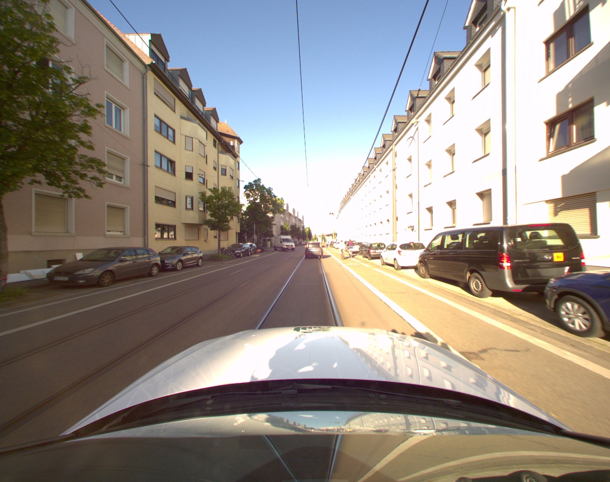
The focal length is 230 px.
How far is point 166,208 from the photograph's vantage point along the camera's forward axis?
18310 mm

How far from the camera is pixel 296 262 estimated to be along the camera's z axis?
1651cm

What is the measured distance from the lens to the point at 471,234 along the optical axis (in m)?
6.33

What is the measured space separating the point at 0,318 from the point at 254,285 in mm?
5784

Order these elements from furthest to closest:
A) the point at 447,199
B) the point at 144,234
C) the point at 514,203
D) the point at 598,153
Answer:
1. the point at 144,234
2. the point at 447,199
3. the point at 514,203
4. the point at 598,153

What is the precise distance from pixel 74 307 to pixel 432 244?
11005mm

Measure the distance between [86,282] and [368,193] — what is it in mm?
31094

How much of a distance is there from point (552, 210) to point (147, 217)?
70.7ft

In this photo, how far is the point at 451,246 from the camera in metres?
7.27

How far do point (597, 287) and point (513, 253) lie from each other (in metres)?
1.92

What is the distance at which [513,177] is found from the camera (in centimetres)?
907

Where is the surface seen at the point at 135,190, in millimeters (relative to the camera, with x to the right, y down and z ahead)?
(-11615, -3220, 15242)

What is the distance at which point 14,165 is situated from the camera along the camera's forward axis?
6415 mm

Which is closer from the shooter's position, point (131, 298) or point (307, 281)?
point (131, 298)

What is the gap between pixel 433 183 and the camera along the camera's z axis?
15.1 meters

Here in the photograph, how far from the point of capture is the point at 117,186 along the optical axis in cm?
1381

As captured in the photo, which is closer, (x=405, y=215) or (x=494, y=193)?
(x=494, y=193)

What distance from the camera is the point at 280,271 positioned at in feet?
38.2

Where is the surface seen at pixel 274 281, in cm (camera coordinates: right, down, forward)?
(-134, 158, 880)

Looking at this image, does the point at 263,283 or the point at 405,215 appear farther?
the point at 405,215

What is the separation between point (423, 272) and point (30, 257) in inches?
642

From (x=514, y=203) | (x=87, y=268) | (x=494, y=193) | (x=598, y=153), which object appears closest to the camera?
(x=598, y=153)

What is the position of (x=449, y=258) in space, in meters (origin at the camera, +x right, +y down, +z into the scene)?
(4.48, 0.59, 7.27)
